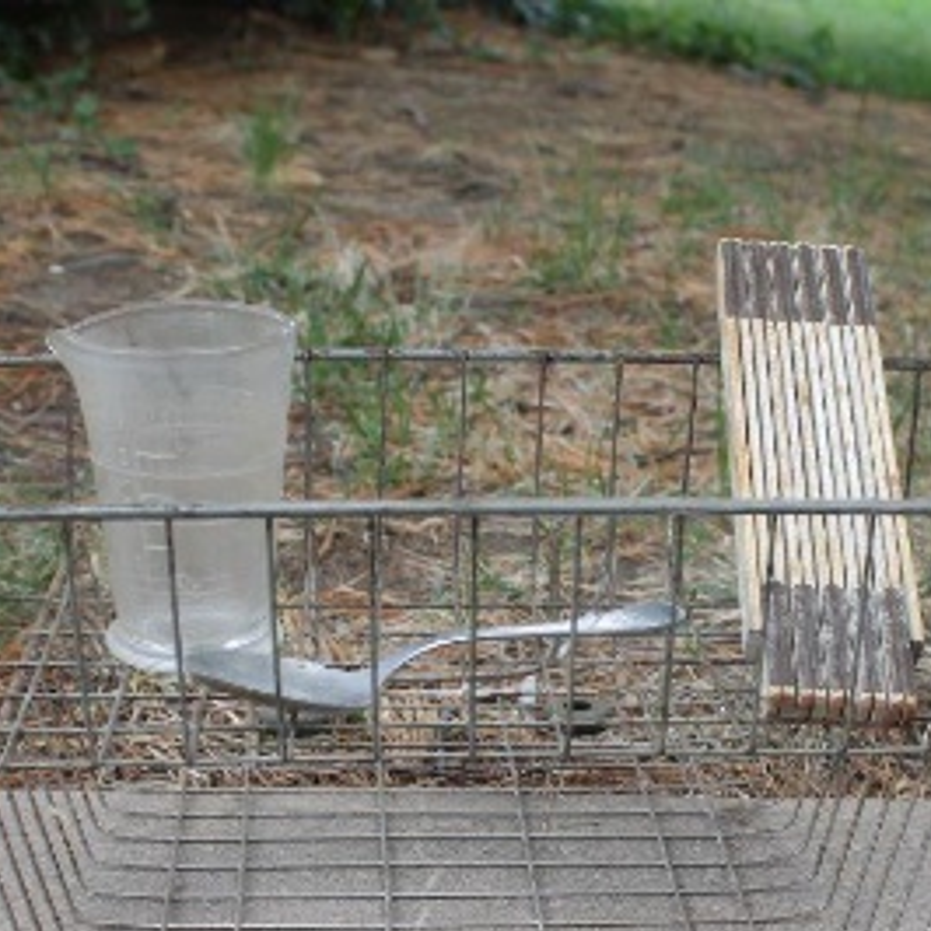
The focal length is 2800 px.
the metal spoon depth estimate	0.96m
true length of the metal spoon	0.17m
